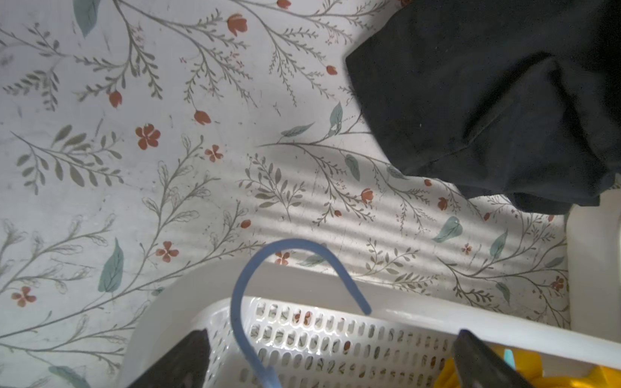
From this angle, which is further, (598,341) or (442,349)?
(442,349)

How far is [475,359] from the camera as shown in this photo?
0.076 meters

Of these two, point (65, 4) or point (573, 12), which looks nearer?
point (573, 12)

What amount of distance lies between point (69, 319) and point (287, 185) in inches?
6.67

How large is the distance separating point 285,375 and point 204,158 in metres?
0.170

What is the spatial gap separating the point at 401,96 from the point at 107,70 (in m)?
0.213

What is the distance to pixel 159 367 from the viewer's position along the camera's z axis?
0.076 metres

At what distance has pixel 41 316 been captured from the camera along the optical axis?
0.588 feet

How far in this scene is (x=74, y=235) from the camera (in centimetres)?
18.3

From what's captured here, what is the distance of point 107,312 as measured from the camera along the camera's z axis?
0.185 m

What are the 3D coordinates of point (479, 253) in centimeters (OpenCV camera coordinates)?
(16.8, 5.5, 23.7)

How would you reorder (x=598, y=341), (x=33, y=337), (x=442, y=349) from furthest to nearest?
1. (x=442, y=349)
2. (x=33, y=337)
3. (x=598, y=341)

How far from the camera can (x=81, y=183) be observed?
0.604ft

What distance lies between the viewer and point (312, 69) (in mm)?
212

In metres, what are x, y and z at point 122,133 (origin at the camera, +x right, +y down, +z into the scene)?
(-0.131, -0.039, 0.189)

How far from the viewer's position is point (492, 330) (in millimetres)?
119

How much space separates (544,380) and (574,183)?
0.155 metres

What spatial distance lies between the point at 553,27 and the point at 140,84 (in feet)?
0.920

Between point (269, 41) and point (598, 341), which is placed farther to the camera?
point (269, 41)

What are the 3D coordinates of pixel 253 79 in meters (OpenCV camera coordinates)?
(-0.044, -0.084, 0.204)

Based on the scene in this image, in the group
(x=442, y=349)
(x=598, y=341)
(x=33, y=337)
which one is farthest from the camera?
(x=442, y=349)

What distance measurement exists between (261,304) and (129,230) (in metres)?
0.106

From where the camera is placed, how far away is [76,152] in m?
0.184
